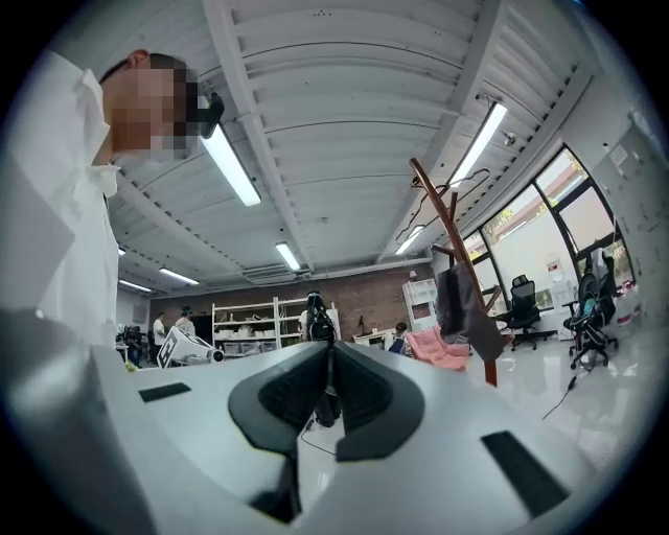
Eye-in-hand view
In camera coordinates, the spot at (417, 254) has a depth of 15.6 feet.
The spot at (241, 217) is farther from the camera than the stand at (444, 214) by 6.2 feet.
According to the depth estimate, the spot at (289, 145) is 4.6 feet from the camera.
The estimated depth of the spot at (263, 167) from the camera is 4.6 feet.
